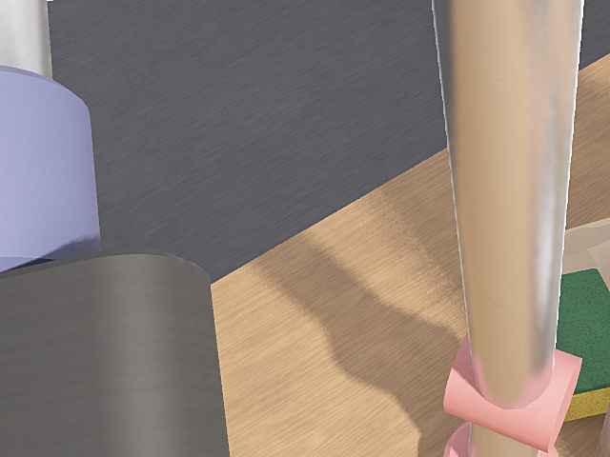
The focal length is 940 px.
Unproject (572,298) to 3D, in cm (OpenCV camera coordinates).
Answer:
(19.7, 5.2, 69.3)

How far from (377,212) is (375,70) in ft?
5.023

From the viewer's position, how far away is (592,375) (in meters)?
0.647

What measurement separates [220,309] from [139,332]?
1.915 feet

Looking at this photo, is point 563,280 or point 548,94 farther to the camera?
point 563,280

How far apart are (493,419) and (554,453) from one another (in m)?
0.110

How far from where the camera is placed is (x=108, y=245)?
1982 mm

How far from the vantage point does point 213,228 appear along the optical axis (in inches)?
78.35

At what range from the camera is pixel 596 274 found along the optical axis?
70.6 cm

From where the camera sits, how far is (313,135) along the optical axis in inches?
85.24

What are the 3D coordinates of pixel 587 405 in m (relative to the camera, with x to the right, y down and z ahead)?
(0.198, 0.124, 0.657)

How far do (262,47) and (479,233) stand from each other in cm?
210.8

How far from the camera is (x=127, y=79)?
236.9 cm

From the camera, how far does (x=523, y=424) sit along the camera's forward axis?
1.722 feet

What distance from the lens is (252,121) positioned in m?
2.218

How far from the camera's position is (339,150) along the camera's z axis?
2.122 meters

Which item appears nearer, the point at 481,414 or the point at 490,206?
the point at 490,206

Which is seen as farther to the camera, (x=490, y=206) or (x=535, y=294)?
(x=535, y=294)

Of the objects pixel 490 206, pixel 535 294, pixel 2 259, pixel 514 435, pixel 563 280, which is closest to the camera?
pixel 2 259

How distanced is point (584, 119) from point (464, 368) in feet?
1.430

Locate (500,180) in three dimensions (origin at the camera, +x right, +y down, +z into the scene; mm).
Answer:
(69, -17, 329)

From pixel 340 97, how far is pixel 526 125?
1970 mm

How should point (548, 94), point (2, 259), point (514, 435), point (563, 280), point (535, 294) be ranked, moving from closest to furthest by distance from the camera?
point (2, 259) → point (548, 94) → point (535, 294) → point (514, 435) → point (563, 280)
